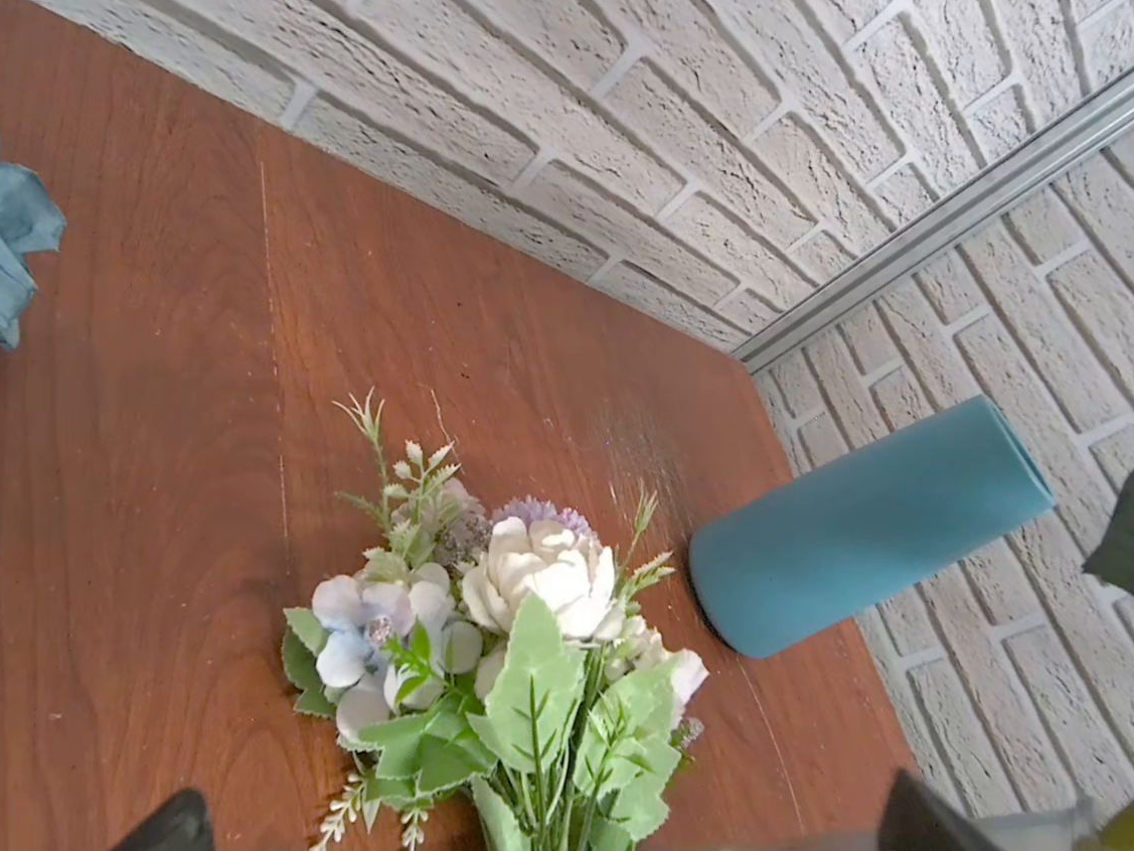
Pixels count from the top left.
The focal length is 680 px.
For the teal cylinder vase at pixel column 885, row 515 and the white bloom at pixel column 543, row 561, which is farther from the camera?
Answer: The teal cylinder vase.
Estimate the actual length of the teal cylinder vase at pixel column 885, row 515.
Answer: ~213 mm.
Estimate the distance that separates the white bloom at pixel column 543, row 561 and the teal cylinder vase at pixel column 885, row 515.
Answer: ~272 mm.
